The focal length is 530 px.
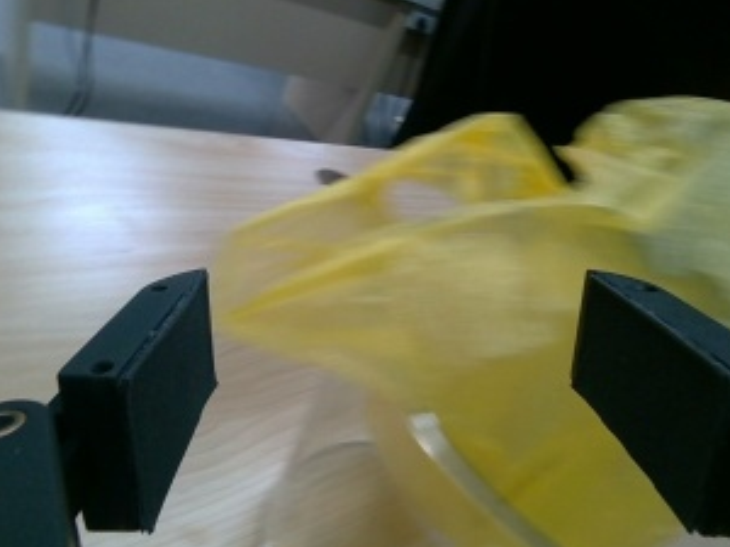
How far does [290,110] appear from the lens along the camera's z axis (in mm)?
2340

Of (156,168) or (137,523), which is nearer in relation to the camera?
(137,523)

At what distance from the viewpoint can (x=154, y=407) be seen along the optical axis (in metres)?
0.07

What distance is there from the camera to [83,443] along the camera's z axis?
2.57 inches

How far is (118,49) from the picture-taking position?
2022mm

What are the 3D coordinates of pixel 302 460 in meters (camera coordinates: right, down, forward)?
(-0.035, 0.105, 0.296)

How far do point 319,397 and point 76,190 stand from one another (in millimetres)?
243

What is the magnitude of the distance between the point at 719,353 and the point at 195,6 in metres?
1.70

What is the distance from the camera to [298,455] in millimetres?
297

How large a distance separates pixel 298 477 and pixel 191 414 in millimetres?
218

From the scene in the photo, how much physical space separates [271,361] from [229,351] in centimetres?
2.7

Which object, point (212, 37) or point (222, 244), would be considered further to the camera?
point (212, 37)

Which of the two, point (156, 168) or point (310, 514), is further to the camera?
point (156, 168)

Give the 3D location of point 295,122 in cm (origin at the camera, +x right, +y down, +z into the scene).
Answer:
(-30.1, -65.0, 226.7)

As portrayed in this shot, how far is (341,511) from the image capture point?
28.1 cm

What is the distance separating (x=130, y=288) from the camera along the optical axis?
0.34 metres

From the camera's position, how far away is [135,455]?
66mm

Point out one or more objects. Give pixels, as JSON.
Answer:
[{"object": "bag", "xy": [514, 307]}]
